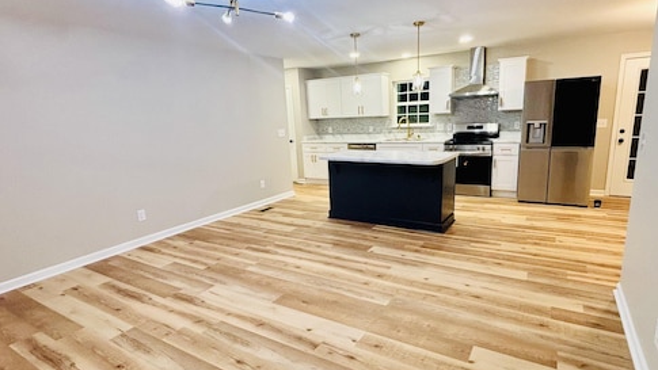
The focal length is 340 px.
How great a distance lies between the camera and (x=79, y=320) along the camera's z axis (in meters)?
2.48

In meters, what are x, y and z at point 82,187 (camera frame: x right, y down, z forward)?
(-2.40, 0.03, 3.51)

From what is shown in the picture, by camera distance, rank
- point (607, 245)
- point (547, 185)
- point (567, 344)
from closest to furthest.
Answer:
point (567, 344) → point (607, 245) → point (547, 185)

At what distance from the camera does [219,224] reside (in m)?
4.69

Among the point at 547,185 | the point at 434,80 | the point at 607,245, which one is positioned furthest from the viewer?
the point at 434,80

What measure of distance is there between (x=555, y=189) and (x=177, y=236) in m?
5.13

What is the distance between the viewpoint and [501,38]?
15.7 feet

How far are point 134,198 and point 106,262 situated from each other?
2.44 feet

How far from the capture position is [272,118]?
18.7ft

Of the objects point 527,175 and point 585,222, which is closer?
point 585,222

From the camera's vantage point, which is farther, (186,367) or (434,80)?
(434,80)

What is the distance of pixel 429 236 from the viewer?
3.75 m

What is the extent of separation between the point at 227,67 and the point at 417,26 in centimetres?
260

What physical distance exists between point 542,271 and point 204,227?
3.86 m

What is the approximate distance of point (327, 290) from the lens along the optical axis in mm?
2705

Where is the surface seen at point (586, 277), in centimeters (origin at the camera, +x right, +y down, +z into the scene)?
(210, 75, 266)

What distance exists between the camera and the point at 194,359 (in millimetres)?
2002

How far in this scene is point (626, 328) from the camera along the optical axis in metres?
1.96

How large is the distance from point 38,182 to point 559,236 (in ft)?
16.8

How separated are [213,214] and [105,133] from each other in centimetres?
167

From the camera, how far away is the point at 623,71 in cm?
468

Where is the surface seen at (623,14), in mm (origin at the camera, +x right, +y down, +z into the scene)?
(3284, -1900, 3698)

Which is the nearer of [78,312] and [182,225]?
[78,312]
